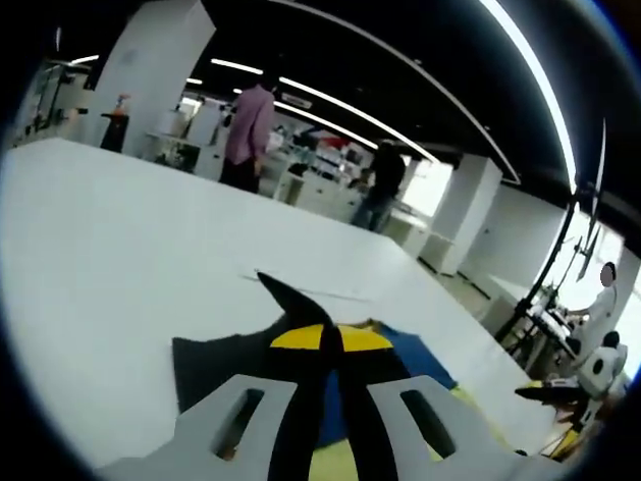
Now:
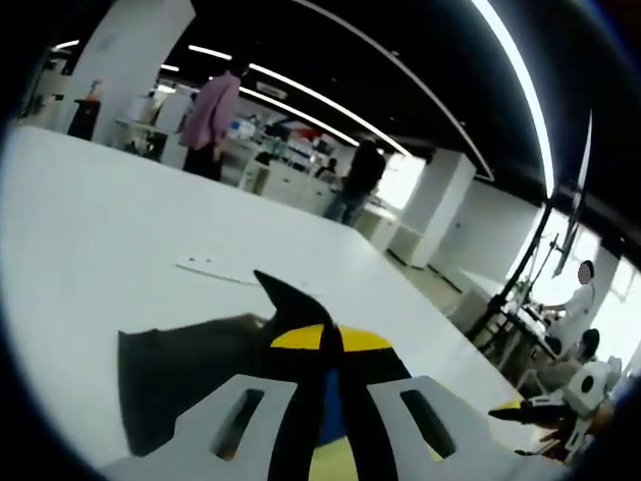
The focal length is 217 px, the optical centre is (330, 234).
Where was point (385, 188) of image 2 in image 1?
[413, 195]
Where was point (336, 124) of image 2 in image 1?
[363, 133]
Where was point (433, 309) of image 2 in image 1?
[465, 314]
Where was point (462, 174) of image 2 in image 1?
[489, 179]
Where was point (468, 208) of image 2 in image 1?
[496, 213]
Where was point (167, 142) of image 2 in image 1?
[200, 154]
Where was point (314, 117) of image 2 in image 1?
[340, 126]
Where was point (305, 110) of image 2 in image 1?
[331, 119]
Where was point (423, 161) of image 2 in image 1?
[450, 167]
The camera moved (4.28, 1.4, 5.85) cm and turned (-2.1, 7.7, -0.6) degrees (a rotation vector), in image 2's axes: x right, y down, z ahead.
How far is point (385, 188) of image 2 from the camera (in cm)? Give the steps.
In image 1: (413, 195)
Lens distortion: small
With the camera's turn undone = (413, 195) rotated by (2.1, -7.7, 0.6) degrees = (382, 189)
Parallax in x = 382 - 385 = -3 px, too small to triangulate
Depth by eye ≈ 558.8 cm
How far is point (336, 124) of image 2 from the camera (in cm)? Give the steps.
In image 1: (363, 133)
Lens distortion: too large to triangulate
Depth by eye ≈ 566.6 cm
